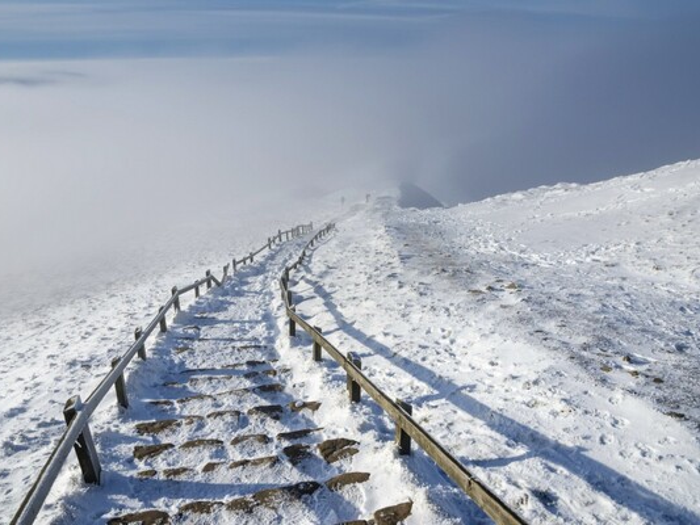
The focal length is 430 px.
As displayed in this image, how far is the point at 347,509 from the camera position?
471cm

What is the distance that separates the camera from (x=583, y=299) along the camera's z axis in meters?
12.7

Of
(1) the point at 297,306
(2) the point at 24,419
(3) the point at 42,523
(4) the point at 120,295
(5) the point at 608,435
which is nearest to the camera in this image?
(3) the point at 42,523

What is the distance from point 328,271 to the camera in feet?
68.4

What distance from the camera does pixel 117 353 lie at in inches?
485

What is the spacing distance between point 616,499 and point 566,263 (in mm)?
14088

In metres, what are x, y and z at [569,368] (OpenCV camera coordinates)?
(4.11, 2.00, 8.43)

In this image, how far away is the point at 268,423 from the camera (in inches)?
272

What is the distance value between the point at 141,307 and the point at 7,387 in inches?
342

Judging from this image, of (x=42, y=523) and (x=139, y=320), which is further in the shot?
(x=139, y=320)

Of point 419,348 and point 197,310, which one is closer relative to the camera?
point 419,348

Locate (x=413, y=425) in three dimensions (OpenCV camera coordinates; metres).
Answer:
(0.73, 1.91, 5.11)

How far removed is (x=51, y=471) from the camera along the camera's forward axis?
4.19 meters

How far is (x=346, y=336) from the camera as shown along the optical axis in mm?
11702

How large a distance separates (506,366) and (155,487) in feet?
21.7

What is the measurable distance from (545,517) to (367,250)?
66.2 feet

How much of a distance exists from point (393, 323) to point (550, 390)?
500cm

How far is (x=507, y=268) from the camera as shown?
1758 cm

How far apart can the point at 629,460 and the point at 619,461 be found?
15 centimetres

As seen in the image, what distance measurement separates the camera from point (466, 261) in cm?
1919

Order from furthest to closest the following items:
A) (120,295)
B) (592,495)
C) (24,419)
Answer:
(120,295), (24,419), (592,495)

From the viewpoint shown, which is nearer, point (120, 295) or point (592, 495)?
point (592, 495)

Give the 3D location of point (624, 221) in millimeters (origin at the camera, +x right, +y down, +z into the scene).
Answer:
(13529, -2037, 22322)
